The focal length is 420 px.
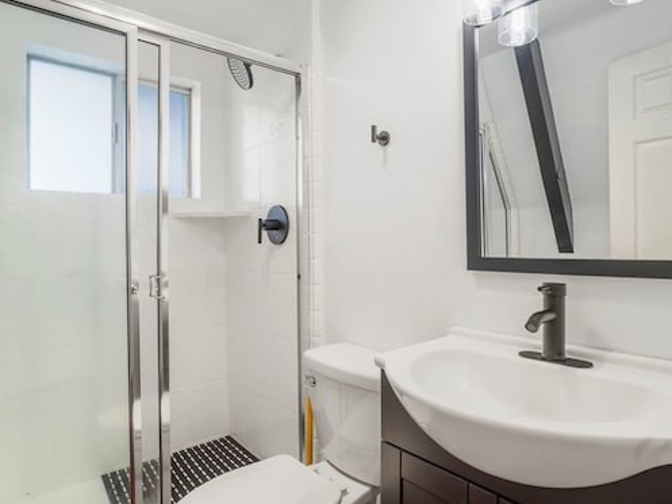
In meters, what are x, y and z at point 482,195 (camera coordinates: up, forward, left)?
(0.16, 1.17, -0.40)

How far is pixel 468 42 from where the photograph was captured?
118cm

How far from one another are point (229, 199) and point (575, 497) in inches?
82.1

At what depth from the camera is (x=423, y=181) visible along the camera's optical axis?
52.4 inches

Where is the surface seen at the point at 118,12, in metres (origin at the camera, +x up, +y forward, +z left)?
(0.77, 1.35, 0.70)

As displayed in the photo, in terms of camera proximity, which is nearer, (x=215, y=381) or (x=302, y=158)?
(x=302, y=158)

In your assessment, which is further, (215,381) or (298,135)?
(215,381)

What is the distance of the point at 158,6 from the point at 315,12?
29.3 inches

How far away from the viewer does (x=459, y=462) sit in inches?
31.2

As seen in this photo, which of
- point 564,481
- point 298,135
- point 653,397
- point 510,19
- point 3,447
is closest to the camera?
point 564,481

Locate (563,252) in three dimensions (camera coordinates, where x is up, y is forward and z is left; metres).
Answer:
(0.00, 1.02, -0.55)

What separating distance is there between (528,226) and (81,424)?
1578mm

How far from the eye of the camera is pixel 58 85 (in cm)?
140

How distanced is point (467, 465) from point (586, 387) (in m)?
0.30

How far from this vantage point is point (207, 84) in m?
2.33

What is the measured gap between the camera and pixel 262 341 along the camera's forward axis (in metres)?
2.09

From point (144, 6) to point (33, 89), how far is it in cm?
81

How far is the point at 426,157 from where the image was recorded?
132cm

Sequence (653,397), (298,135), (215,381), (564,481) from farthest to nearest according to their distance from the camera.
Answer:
(215,381) → (298,135) → (653,397) → (564,481)

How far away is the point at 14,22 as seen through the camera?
127 cm

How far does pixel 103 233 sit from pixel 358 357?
0.96 m

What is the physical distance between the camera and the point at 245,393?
89.4 inches

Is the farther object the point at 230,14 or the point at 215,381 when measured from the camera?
the point at 215,381
